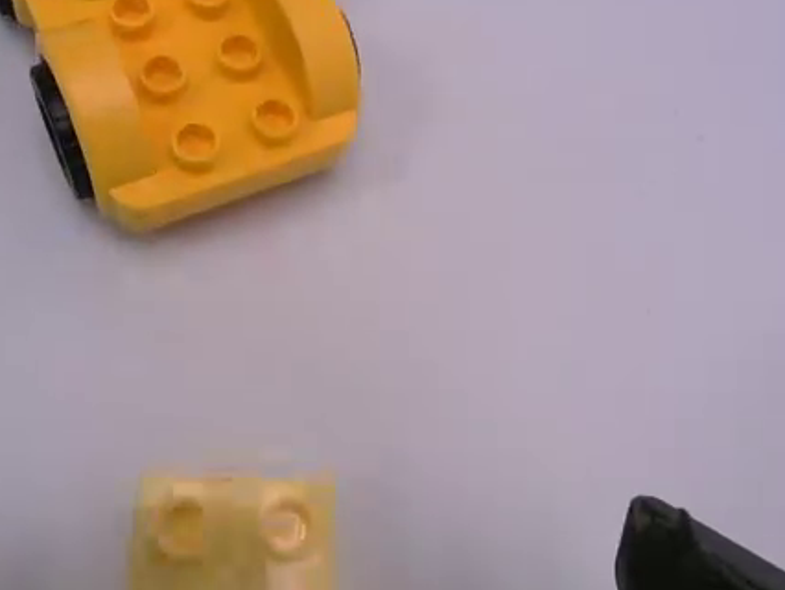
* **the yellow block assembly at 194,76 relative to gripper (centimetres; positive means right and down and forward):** [-2.0, -4.7, +7.3]
